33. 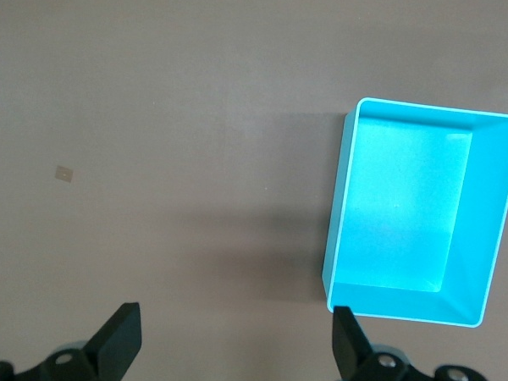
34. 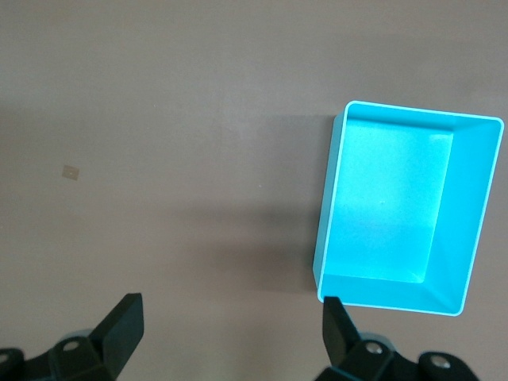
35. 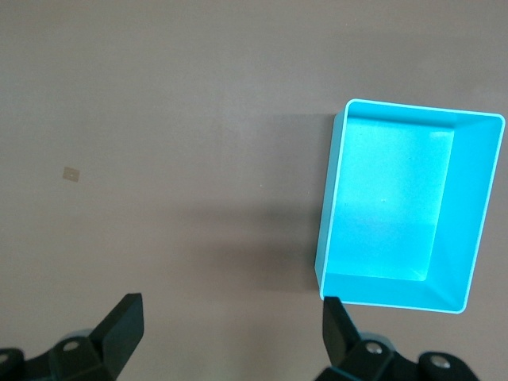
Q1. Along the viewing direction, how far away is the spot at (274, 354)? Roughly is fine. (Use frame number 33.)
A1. The distance from the camera to the spot at (274, 354) comes out to 597mm.

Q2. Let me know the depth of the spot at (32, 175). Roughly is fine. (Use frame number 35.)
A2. Looking through the camera, the spot at (32, 175) is about 558mm away.

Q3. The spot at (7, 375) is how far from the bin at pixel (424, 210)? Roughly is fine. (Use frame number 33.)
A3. The Euclidean distance from the bin at pixel (424, 210) to the spot at (7, 375) measures 587mm.

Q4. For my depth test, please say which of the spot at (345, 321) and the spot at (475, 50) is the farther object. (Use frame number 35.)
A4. Of the spot at (345, 321) and the spot at (475, 50), the camera is farther from the spot at (475, 50).

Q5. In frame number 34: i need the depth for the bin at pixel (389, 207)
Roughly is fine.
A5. The bin at pixel (389, 207) appears at a camera distance of 564mm.

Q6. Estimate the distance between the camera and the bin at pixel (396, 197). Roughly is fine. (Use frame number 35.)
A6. The z-distance from the camera to the bin at pixel (396, 197) is 560mm.

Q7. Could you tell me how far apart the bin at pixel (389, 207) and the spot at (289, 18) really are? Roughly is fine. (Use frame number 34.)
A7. The distance separating the bin at pixel (389, 207) and the spot at (289, 18) is roughly 377mm.

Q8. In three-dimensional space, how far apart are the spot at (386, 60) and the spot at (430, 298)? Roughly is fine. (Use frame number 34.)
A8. The spot at (386, 60) and the spot at (430, 298) sit about 421mm from each other.

